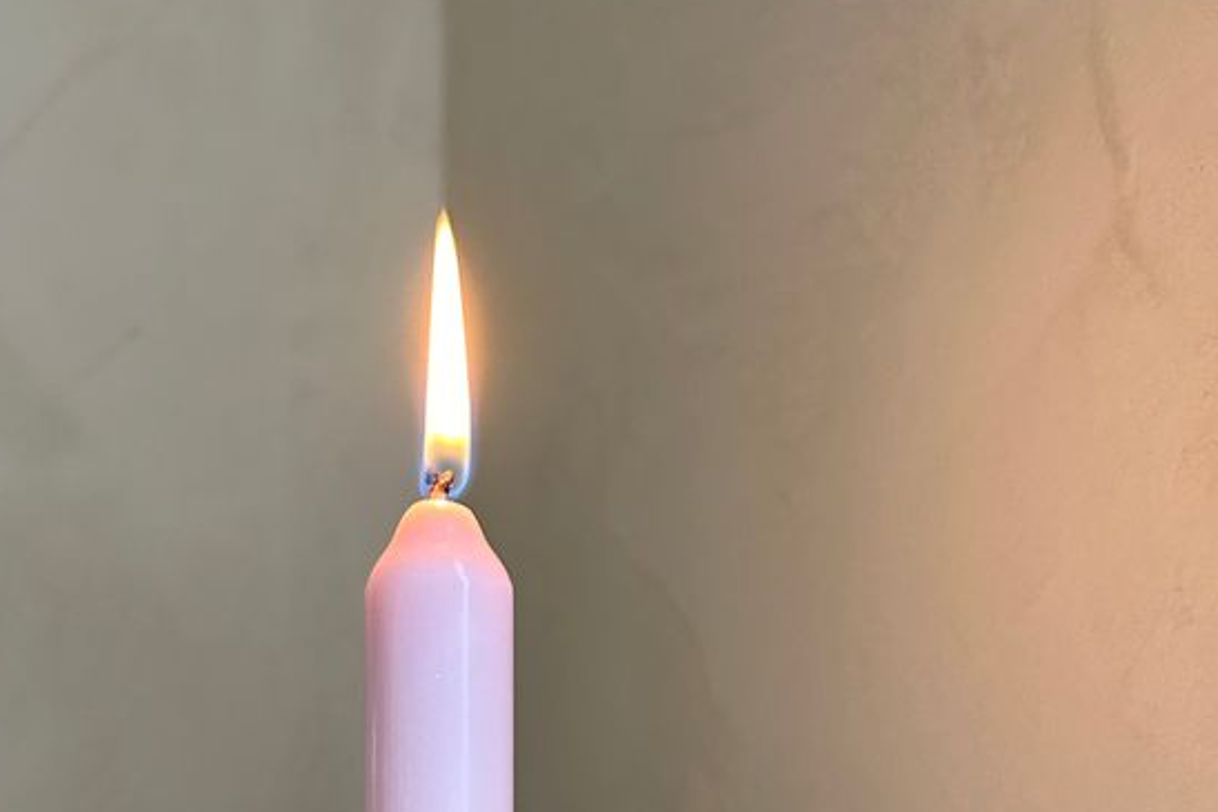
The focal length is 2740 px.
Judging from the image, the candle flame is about 0.044 metres long.
